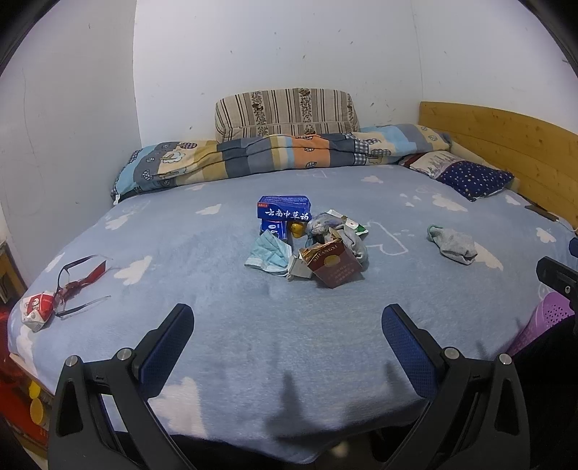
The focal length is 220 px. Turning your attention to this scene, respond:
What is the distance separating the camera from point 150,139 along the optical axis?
1086 millimetres

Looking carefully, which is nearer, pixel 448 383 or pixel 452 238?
pixel 448 383

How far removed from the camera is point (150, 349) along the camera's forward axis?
0.063m

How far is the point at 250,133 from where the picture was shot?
1.025 m

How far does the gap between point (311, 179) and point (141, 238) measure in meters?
0.594

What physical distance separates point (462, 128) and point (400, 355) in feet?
4.614

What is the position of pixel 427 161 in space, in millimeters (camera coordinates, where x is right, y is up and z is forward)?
(667, 383, 864)

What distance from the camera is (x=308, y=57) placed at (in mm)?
974

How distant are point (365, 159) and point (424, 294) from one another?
32.88 inches

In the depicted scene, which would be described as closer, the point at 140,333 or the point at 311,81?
the point at 140,333

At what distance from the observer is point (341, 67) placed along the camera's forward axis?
1.022 metres

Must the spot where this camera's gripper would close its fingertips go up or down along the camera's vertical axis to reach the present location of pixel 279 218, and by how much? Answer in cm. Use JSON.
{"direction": "up", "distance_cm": 7.8}

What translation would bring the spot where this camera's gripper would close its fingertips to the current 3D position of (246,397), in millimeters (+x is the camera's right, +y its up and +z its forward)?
(-41, -120, 47)

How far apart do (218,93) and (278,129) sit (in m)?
0.443

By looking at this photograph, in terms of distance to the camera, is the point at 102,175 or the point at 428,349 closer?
the point at 428,349

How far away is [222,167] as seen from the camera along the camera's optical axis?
2.961 feet

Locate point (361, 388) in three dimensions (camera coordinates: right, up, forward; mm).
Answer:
(74, -148, 178)

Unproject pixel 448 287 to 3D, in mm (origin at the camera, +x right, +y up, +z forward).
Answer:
(248, -71, 273)

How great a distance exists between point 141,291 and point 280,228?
274 mm

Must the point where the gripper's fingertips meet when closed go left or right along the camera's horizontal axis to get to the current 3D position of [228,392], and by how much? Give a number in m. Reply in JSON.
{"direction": "left", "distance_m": 0.061}

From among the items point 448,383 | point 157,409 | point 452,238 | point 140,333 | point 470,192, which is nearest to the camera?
point 448,383

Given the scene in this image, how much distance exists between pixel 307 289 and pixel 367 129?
48.57 inches

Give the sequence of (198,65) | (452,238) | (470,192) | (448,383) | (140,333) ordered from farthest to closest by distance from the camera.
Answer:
1. (198,65)
2. (470,192)
3. (452,238)
4. (140,333)
5. (448,383)

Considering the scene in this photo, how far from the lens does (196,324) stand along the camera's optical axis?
25.4cm

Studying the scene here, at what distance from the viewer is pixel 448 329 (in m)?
0.220

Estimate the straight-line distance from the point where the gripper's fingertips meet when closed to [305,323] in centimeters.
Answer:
14.1

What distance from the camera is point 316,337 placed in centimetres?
23.6
